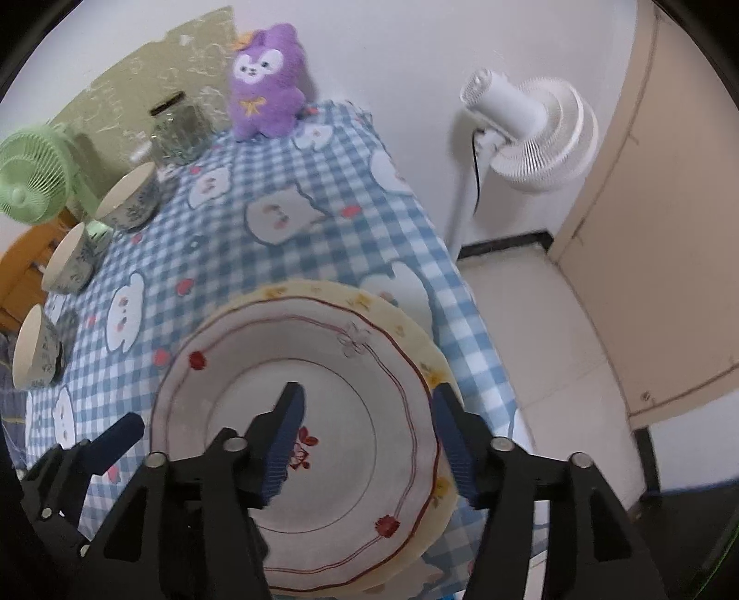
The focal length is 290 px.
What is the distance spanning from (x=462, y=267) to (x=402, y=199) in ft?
3.02

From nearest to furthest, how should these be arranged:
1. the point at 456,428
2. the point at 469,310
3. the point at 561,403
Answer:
the point at 456,428 < the point at 469,310 < the point at 561,403

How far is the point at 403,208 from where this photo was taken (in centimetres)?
27.6

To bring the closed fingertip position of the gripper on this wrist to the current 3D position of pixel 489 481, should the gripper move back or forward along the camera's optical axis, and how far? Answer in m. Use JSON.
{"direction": "back", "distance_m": 0.065}

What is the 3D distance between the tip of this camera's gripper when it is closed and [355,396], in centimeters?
4.2

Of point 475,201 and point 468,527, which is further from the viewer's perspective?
point 475,201

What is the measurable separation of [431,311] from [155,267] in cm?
32.0

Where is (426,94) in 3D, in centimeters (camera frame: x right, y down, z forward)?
(13.2, -49.7, 48.2)

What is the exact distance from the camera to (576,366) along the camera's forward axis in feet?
2.92

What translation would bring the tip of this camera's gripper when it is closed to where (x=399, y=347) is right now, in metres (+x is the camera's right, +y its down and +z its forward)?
(0.017, -0.019, 0.029)

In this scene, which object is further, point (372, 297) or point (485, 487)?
point (372, 297)

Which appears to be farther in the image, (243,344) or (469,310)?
(469,310)

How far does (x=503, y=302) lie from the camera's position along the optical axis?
41.10 inches

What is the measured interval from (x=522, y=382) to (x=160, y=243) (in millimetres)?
1077

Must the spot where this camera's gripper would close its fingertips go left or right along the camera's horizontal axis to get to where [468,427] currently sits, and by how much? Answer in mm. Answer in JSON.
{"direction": "right", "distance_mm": 32}

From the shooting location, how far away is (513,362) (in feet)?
3.06

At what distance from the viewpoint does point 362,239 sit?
0.26m

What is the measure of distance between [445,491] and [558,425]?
0.99m

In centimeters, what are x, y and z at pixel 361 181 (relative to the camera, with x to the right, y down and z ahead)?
(-0.7, -15.7, 30.4)

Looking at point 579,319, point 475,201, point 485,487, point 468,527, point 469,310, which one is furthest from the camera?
point 579,319

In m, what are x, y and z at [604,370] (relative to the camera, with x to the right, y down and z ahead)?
(0.979, 0.223, 0.858)

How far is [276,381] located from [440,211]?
2.682 feet

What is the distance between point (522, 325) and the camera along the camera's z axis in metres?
0.99

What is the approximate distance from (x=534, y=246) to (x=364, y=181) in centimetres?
118.1

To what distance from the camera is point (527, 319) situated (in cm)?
100.0

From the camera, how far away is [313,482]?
145 millimetres

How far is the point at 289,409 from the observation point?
0.323ft
